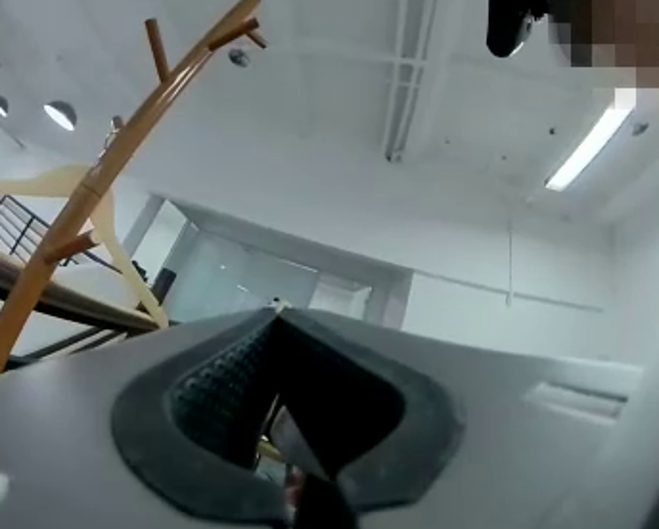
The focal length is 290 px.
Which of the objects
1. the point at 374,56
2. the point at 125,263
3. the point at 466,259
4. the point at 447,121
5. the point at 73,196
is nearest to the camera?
the point at 73,196

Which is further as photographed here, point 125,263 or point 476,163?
point 476,163

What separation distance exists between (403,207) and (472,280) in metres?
1.059

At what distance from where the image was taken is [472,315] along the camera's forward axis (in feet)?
9.716

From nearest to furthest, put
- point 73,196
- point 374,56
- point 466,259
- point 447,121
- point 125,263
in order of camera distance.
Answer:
point 73,196 < point 125,263 < point 374,56 < point 447,121 < point 466,259

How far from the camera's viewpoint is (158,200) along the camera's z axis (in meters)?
3.923

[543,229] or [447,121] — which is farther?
[543,229]

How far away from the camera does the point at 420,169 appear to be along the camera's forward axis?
131.53 inches

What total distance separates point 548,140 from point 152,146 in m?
5.050

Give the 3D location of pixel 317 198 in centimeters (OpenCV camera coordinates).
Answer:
(-13.5, -75.2, 329.2)

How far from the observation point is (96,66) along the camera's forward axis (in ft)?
8.767

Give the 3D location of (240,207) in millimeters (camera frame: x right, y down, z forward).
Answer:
(-1057, -644, 3300)

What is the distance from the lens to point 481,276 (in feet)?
9.925

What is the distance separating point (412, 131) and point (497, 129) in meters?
0.869

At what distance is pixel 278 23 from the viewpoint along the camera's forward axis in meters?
2.038

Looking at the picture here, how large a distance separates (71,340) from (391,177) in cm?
373.7

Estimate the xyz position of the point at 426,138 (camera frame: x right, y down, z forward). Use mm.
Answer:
(1098, -1301, 2923)

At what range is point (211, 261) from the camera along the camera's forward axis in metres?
4.569

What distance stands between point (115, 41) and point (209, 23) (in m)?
1.593

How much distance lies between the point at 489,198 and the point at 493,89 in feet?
4.514

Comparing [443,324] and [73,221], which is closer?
[73,221]

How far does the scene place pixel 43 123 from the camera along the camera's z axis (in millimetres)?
3463

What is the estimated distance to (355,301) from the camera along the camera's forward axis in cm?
445.1
